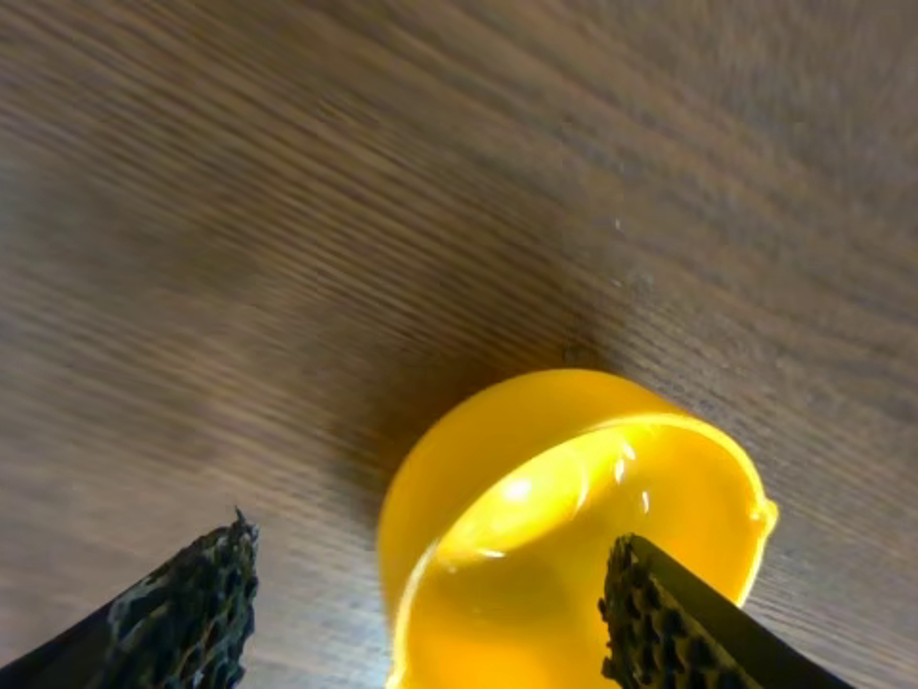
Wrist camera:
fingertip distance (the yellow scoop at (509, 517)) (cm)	3
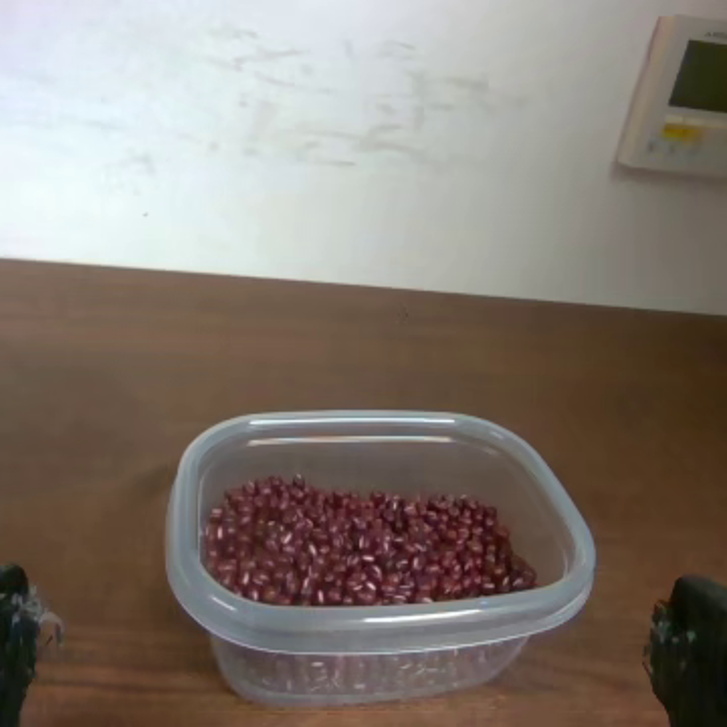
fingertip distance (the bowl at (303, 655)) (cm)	13
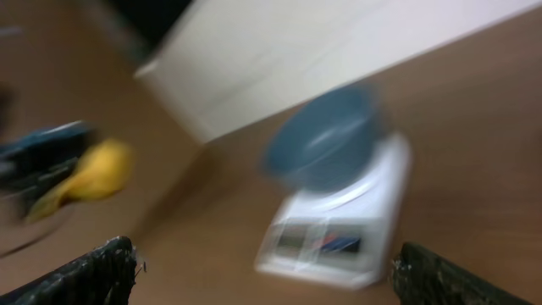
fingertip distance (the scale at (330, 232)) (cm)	24
